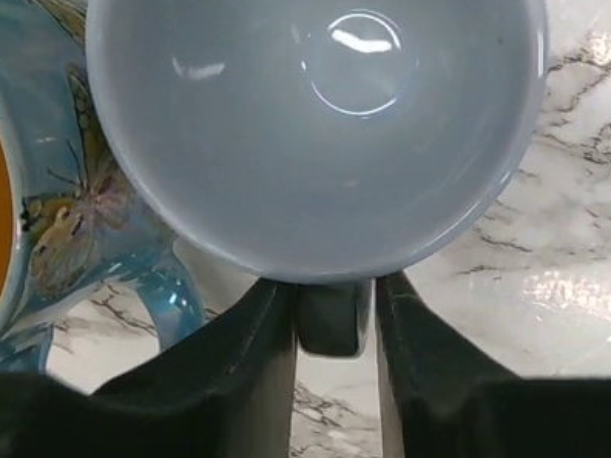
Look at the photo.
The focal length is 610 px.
[request] Need depth of the spot at (x=459, y=230) from the camera.
[reply] approximately 11.1 centimetres
[request] Please tell me the depth of the spot at (x=138, y=341) as seen from the camera.
[reply] approximately 24.3 centimetres
[request] Say how far the spot at (x=138, y=341) is from the spot at (x=125, y=153).
[reply] approximately 14.1 centimetres
[request] Depth reading at the spot at (x=253, y=6)?
[reply] approximately 13.3 centimetres
